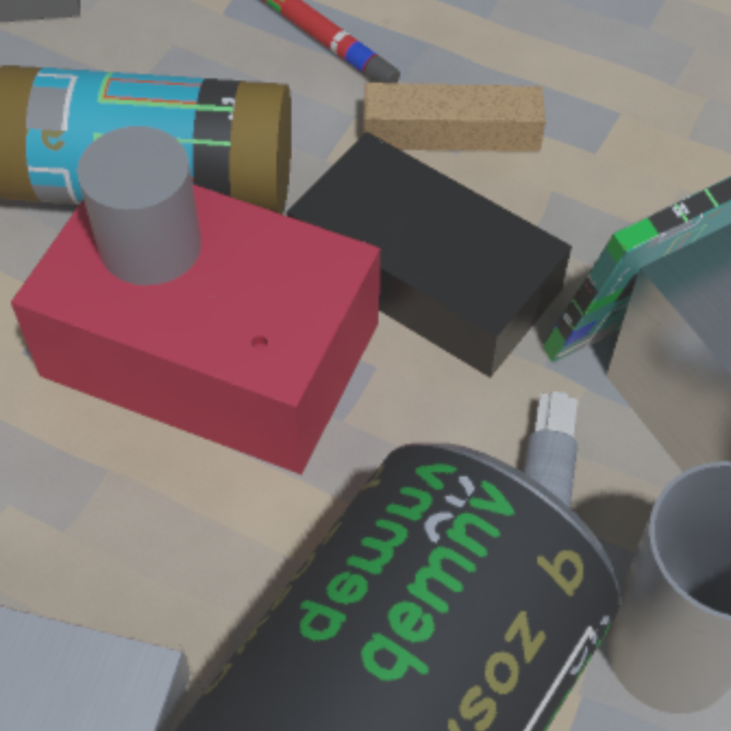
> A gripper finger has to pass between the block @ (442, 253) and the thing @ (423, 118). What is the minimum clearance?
about 0.5 inches
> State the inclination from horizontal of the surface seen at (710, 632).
about 89 degrees
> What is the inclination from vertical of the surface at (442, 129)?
about 2 degrees
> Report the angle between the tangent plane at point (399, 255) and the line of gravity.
about 90 degrees
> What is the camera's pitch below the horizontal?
about 57 degrees
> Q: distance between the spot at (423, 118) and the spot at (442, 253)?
about 2.6 inches
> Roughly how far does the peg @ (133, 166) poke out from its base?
about 1.4 inches
